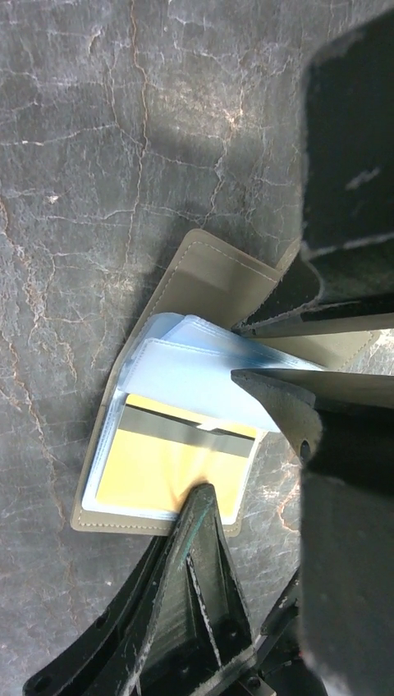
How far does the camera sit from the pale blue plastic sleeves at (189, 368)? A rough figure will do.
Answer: ~6 inches
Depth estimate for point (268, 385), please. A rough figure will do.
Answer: ~4 inches
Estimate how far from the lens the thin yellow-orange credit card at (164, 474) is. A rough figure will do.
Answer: ~7 inches
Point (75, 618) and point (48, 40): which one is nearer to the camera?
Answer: point (48, 40)
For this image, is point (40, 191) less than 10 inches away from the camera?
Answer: yes
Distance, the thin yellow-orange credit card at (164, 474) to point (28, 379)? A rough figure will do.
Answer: ~3 inches
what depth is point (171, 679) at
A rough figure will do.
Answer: ~6 inches
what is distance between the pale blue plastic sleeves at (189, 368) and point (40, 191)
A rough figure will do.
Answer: ~4 inches
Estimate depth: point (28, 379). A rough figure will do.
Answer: ~7 inches
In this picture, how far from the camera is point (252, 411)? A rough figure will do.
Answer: ~7 inches
